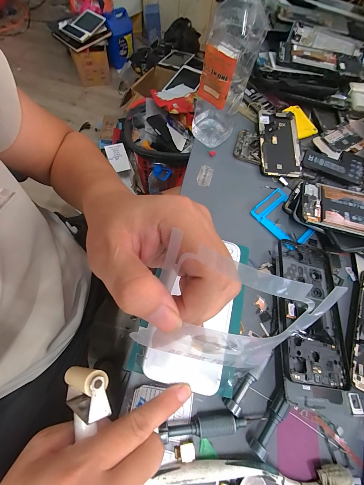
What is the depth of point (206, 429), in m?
0.20
